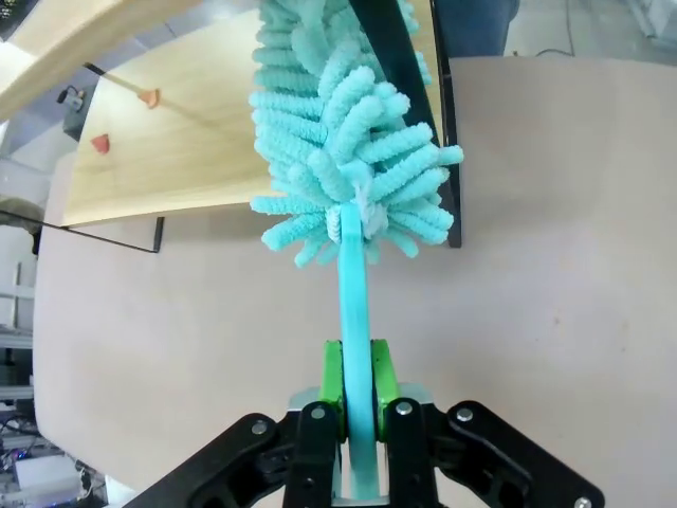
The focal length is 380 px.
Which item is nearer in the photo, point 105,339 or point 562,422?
point 562,422

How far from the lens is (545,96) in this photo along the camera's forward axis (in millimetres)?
351

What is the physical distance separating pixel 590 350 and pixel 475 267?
0.144 meters

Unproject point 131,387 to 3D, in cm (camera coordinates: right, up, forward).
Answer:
(-30.3, -18.4, 47.9)

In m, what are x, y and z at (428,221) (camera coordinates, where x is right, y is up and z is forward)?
(0.037, 0.016, 0.152)

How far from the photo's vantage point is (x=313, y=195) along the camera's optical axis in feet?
0.450

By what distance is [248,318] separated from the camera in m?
0.429

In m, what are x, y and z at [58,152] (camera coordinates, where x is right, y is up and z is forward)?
(-1.900, 0.740, 2.010)

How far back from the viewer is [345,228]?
0.437 feet

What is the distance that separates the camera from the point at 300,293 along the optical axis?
411 millimetres

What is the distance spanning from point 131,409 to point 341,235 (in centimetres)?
51.0

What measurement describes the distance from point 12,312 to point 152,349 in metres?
2.562

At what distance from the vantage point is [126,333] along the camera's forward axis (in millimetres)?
497

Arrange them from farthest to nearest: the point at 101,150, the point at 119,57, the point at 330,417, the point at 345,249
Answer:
the point at 119,57, the point at 101,150, the point at 345,249, the point at 330,417

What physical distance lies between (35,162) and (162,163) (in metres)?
2.904

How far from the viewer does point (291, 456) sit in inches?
3.33

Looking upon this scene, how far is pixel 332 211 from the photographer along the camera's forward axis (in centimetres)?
13.8

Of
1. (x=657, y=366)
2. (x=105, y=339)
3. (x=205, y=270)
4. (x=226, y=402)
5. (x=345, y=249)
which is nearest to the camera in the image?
(x=345, y=249)

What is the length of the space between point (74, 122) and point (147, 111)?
6.036ft

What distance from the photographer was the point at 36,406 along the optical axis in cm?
57.2

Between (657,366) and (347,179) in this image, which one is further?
(657,366)

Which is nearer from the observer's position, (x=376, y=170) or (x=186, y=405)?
(x=376, y=170)

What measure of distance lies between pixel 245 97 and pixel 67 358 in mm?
583
